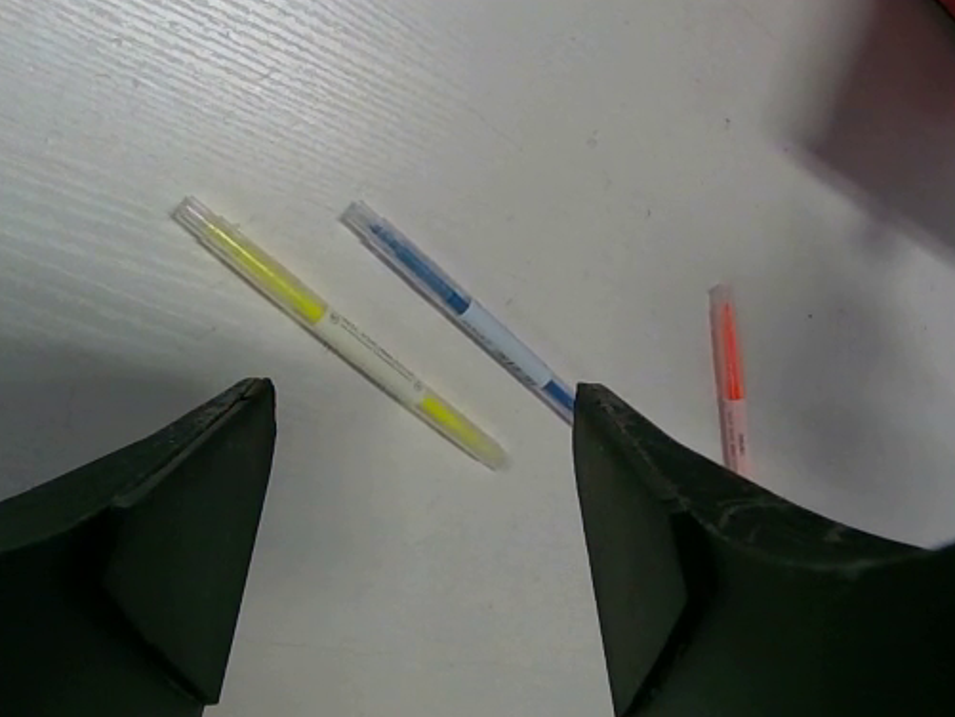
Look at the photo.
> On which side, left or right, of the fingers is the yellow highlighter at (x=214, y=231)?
left
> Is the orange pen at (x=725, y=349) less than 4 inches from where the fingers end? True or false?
false
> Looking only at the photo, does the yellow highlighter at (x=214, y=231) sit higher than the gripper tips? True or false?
true
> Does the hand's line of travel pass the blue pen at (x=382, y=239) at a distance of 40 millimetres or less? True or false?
false
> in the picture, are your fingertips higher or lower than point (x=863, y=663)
higher
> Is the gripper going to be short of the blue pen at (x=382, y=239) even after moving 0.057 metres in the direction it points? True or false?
true
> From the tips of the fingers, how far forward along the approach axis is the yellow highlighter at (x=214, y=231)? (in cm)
7.9 centimetres
